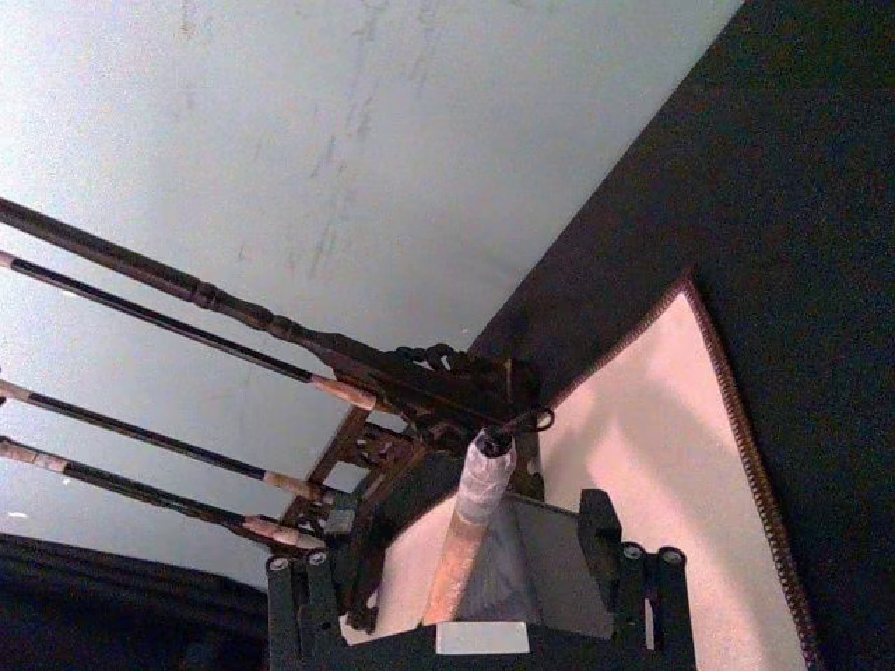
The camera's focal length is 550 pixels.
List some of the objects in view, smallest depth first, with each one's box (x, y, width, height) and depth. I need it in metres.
beige mat: [376, 280, 438, 391]; 0.236 m
black stick: [0, 199, 519, 232]; 0.306 m
black stick: [0, 436, 319, 115]; 0.437 m
black curtain: [0, 534, 267, 137]; 0.924 m

